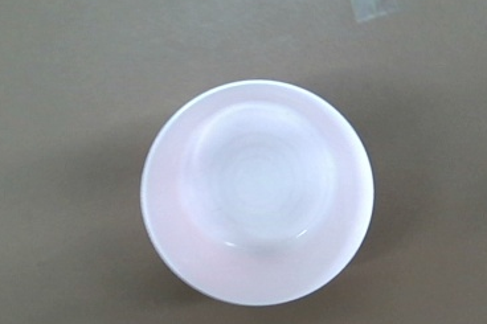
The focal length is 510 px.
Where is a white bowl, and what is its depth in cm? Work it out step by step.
Pixel: (258, 191)
Edges: (140, 193), (372, 193)
Span in pixels = 372 − 140 = 232 px
Physical span ≈ 12.8 cm
Distance from the camera = focal length × physical span / span in pixels = 510 × 12.8 / 232 = 28.1 cm
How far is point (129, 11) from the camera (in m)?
0.28
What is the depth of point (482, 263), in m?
0.33
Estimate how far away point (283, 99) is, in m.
0.29
